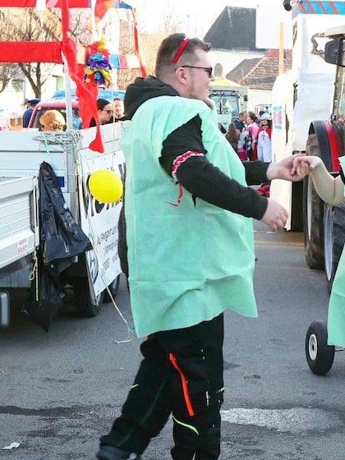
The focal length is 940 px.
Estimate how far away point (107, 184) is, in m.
6.816
